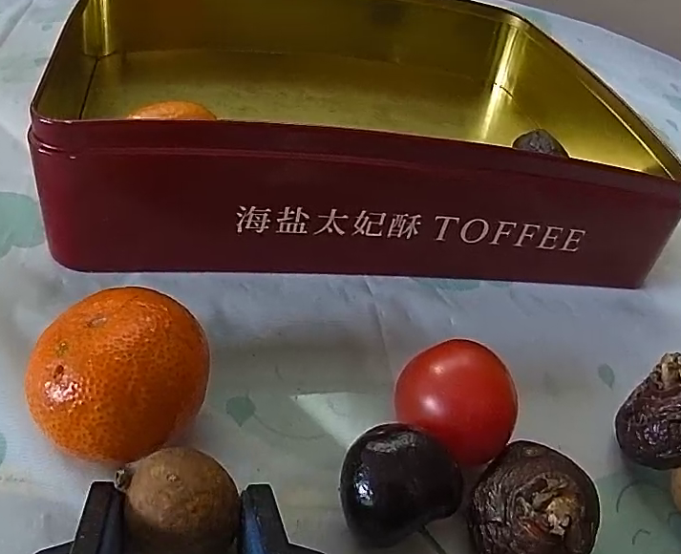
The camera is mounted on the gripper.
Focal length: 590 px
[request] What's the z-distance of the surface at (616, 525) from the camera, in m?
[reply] 0.143 meters
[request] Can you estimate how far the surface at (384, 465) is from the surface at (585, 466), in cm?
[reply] 7.6 centimeters
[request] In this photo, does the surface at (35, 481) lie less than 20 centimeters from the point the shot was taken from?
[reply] Yes
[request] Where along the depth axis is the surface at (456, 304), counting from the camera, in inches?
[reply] 7.5 inches
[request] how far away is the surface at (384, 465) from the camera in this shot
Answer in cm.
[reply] 11.7 centimeters
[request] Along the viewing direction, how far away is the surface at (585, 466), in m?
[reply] 0.155 meters
